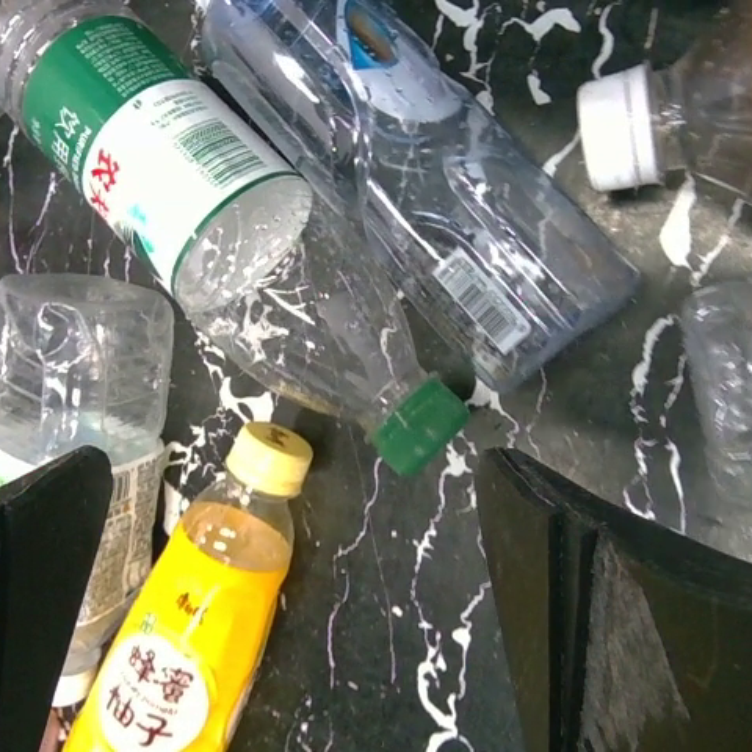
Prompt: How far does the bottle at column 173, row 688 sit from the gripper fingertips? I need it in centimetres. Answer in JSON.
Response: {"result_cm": 15.3}

